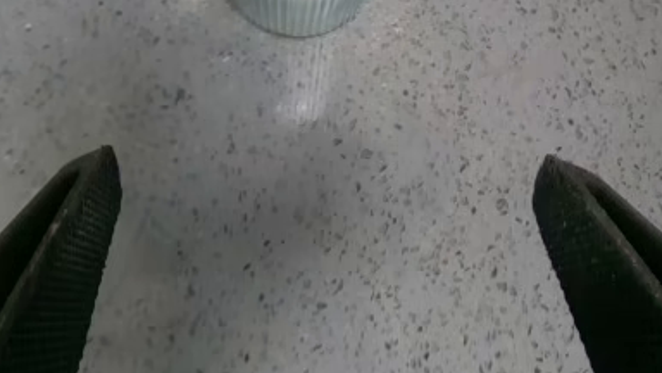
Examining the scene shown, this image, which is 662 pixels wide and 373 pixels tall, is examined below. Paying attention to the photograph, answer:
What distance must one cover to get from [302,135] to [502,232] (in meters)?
0.10

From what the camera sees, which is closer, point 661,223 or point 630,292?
point 630,292

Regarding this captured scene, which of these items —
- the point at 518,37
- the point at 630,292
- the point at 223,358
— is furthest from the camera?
the point at 518,37

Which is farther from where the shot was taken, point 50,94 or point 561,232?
point 50,94

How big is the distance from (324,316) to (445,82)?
0.12 m

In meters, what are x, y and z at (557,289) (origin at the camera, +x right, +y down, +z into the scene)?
(0.097, 0.044, 0.249)

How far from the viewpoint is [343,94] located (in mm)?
258

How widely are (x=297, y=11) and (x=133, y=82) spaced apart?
8.2 cm

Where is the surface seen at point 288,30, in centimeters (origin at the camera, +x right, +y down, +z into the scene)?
(-2.0, -7.0, 25.2)

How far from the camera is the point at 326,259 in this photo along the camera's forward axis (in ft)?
0.79

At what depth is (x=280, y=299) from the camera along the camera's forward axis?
9.30 inches

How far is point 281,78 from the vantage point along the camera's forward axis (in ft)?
0.84

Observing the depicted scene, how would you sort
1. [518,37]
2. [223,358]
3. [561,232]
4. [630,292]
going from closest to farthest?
[630,292] < [561,232] < [223,358] < [518,37]

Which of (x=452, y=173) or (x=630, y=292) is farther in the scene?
(x=452, y=173)

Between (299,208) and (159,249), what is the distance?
0.06 m

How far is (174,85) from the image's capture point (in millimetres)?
251

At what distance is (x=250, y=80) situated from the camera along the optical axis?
0.26 m

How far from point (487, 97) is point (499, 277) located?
0.268 feet

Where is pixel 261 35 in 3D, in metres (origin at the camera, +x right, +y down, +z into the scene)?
(-0.033, -0.071, 0.261)

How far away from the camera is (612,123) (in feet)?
0.88

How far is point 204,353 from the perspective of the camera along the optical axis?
22.8 cm

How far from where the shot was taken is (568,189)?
0.11 metres

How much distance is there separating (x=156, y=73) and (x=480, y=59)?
15.1 cm
